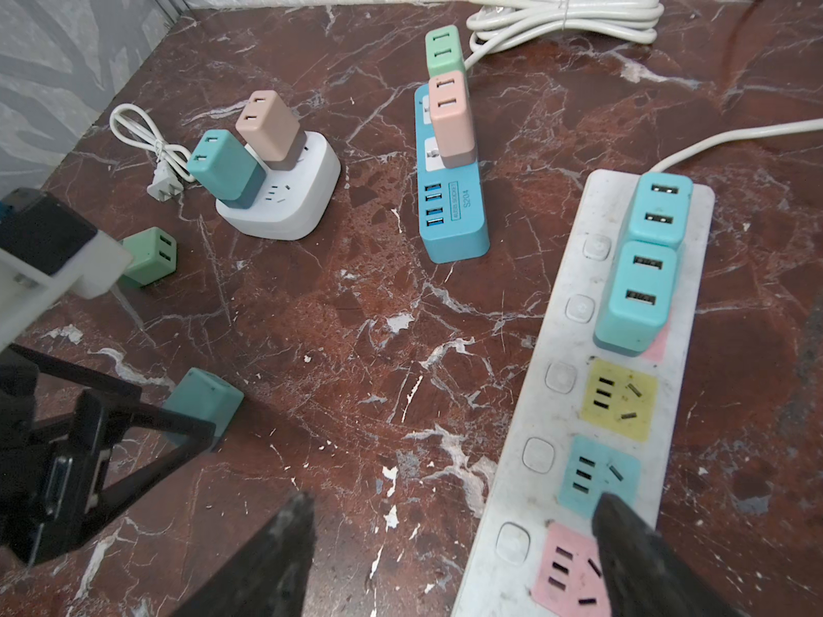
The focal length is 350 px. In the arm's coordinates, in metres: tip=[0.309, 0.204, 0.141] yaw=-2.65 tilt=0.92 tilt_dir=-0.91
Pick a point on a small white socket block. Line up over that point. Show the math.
Small white socket block: at (289, 209)
Going straight down, the gripper lands at: (489, 497)
Error right in the image ~ -0.159 m
Error up in the image ~ 0.208 m
Image right, in the arm's axes = (cos(yaw), sin(yaw)) = (cos(-2.65), sin(-2.65)) = (-0.882, -0.472)
Image up, in the arm's axes = (-sin(yaw), cos(yaw)) = (0.472, -0.882)
Move = error right * image right + error up * image up = -0.159 * (-0.882, -0.472) + 0.208 * (0.472, -0.882) = (0.238, -0.108) m
New position = tip + move = (0.309, 0.204) + (0.238, -0.108) = (0.547, 0.096) m
Length of the move = sqrt(0.238**2 + (-0.108)**2) = 0.261 m
Already lined up (within 0.02 m)? 0.261 >= 0.02, so no
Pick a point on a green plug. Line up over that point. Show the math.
Green plug: at (148, 256)
Going straight down, the gripper lands at: (489, 497)
Error right in the image ~ -0.304 m
Error up in the image ~ 0.188 m
Image right, in the arm's axes = (cos(yaw), sin(yaw)) = (cos(-2.65), sin(-2.65)) = (-0.882, -0.472)
Image up, in the arm's axes = (-sin(yaw), cos(yaw)) = (0.472, -0.882)
Move = error right * image right + error up * image up = -0.304 * (-0.882, -0.472) + 0.188 * (0.472, -0.882) = (0.357, -0.022) m
New position = tip + move = (0.309, 0.204) + (0.357, -0.022) = (0.666, 0.182) m
Length of the move = sqrt(0.357**2 + (-0.022)**2) = 0.358 m
Already lined up (within 0.02 m)? 0.358 >= 0.02, so no
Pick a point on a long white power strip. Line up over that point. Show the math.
Long white power strip: at (543, 417)
Going straight down, the gripper lands at: (489, 497)
Error right in the image ~ 0.032 m
Error up in the image ~ 0.037 m
Image right, in the arm's axes = (cos(yaw), sin(yaw)) = (cos(-2.65), sin(-2.65)) = (-0.882, -0.472)
Image up, in the arm's axes = (-sin(yaw), cos(yaw)) = (0.472, -0.882)
Move = error right * image right + error up * image up = 0.032 * (-0.882, -0.472) + 0.037 * (0.472, -0.882) = (-0.011, -0.048) m
New position = tip + move = (0.309, 0.204) + (-0.011, -0.048) = (0.298, 0.156) m
Length of the move = sqrt((-0.011)**2 + (-0.048)**2) = 0.049 m
Already lined up (within 0.02 m)? 0.049 >= 0.02, so no
